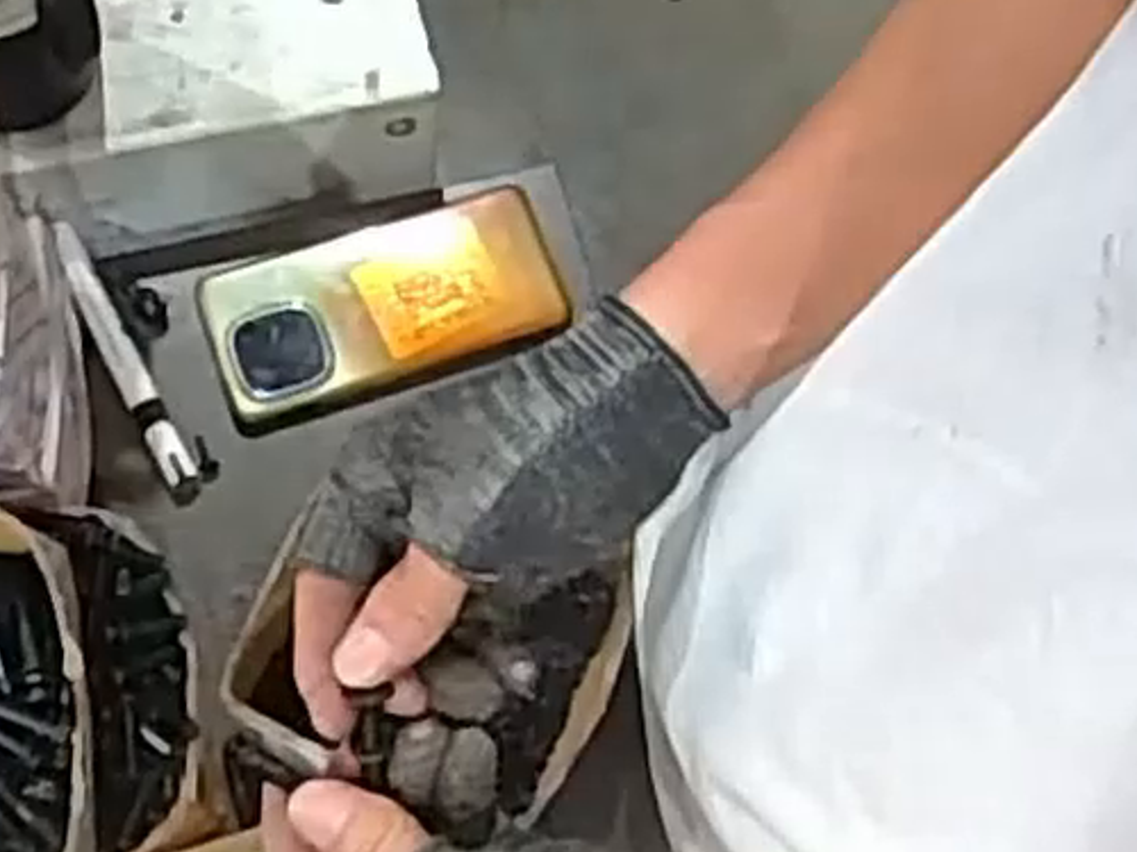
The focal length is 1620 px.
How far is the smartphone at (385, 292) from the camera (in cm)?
76.0
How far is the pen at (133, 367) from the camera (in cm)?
75.0
